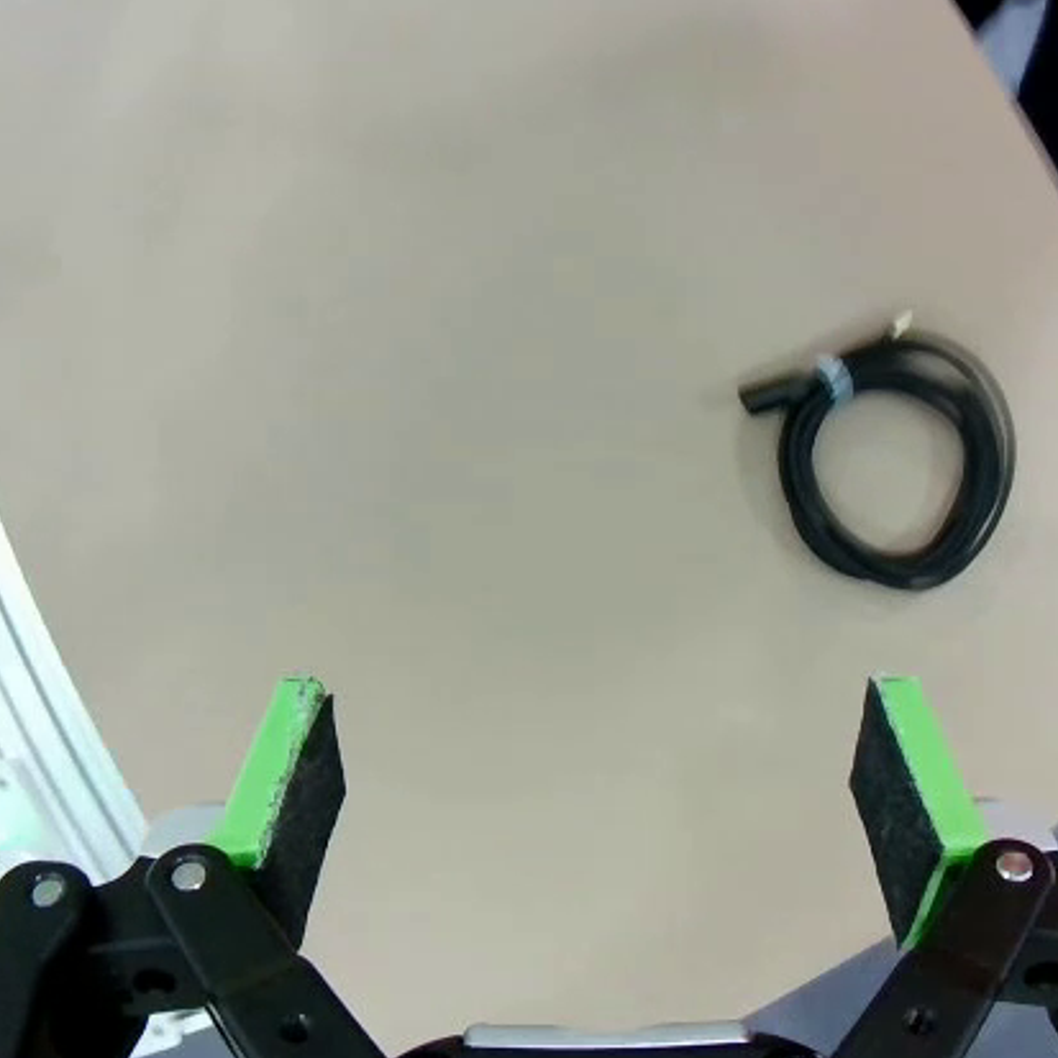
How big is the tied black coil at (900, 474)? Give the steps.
Real size ~ 12.3 cm
Edges: (854, 348), (940, 581)
Size in the image = sqrt((940 - 854)**2 + (581 - 348)**2) = 248 px
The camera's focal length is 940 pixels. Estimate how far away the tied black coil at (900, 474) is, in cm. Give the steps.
Distance from the camera = focal length * real size / size in the image = 940 * 12.3 / 248 = 46.6 cm
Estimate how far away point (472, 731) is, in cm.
44.0
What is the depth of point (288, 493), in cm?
43.9
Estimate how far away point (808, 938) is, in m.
0.444
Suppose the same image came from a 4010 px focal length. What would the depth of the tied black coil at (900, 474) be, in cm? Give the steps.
Distance from the camera = focal length * real size / size in the image = 4010 * 12.3 / 248 = 198.9 cm
